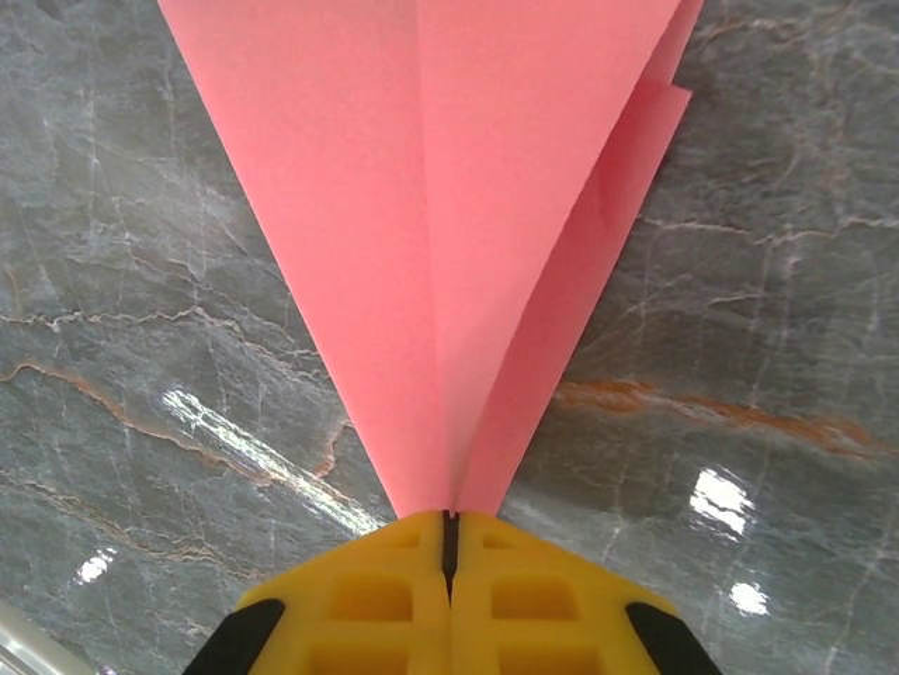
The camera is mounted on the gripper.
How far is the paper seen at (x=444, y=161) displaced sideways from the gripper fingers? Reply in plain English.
Looks like 0.2 cm left.

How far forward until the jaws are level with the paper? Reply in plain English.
About 2.1 cm.

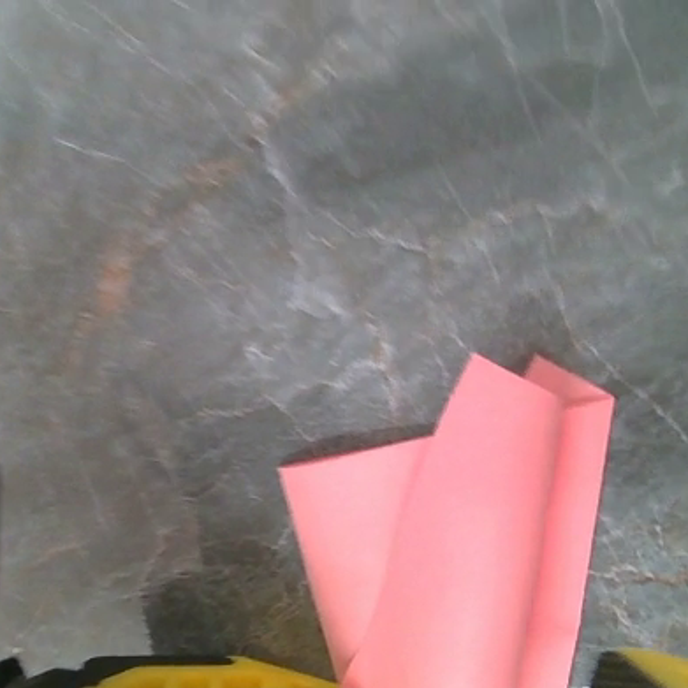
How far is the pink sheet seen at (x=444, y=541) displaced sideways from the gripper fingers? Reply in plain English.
Looks like 3.6 cm right.

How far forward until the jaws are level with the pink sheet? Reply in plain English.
About 4.6 cm.

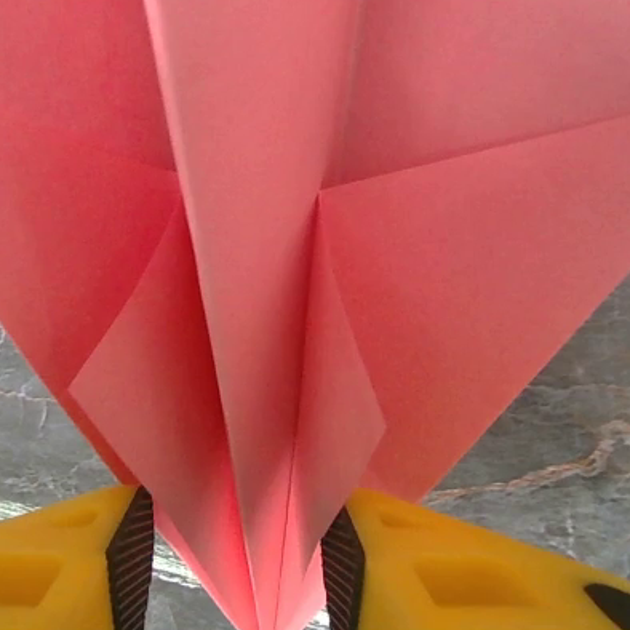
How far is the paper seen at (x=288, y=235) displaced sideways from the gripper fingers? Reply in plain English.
Looks like 0.6 cm right.

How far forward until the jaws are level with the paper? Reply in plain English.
About 0.6 cm.

